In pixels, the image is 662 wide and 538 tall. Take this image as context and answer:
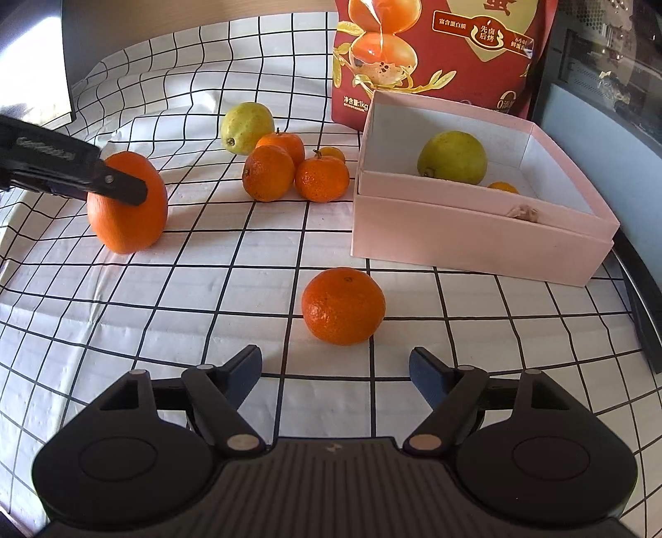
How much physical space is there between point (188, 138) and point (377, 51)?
26.5 centimetres

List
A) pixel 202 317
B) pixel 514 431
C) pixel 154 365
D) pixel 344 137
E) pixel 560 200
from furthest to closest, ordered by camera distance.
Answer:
1. pixel 344 137
2. pixel 560 200
3. pixel 202 317
4. pixel 154 365
5. pixel 514 431

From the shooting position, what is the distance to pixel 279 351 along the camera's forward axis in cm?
16.2

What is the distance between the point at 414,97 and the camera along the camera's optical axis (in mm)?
281

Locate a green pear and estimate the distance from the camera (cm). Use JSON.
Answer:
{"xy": [453, 157], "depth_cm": 22.9}

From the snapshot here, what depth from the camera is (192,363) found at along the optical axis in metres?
0.155

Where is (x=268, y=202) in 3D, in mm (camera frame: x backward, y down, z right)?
(-253, -64, -56)

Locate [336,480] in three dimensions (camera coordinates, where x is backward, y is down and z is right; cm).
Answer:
(-4.6, 3.6, 0.0)

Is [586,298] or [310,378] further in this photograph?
[586,298]

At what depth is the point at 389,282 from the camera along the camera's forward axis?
0.195 meters

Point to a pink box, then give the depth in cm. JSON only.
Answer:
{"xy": [475, 231], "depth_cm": 17.4}

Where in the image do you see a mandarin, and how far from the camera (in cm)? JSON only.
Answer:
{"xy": [343, 306], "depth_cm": 14.4}

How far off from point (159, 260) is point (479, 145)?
282 millimetres

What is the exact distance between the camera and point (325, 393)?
147 millimetres

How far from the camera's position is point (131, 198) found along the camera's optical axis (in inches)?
6.10

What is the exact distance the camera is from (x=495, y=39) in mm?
216

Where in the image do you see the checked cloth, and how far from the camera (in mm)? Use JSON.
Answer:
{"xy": [165, 311], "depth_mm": 178}

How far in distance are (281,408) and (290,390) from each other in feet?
0.036

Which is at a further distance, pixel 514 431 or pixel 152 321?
pixel 152 321

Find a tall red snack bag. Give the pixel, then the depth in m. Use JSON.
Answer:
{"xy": [435, 54], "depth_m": 0.250}

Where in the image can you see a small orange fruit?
[502,187]

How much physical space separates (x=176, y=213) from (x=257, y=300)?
0.440ft

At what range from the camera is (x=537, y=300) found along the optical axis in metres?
0.184
